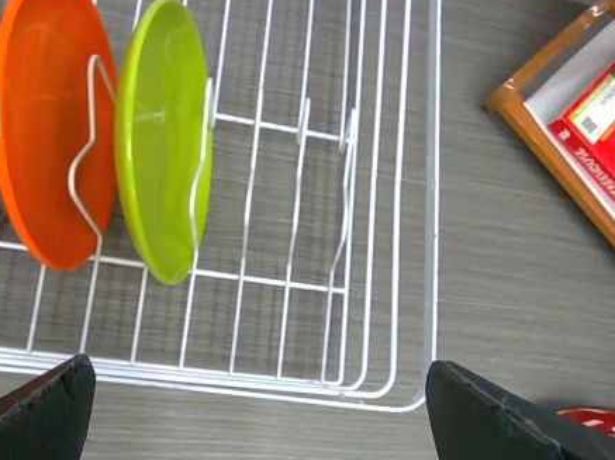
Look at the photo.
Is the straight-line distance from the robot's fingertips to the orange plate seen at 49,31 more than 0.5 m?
Nope
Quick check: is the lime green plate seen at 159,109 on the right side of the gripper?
Nope
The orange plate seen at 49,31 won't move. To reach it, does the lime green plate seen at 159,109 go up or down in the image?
Up
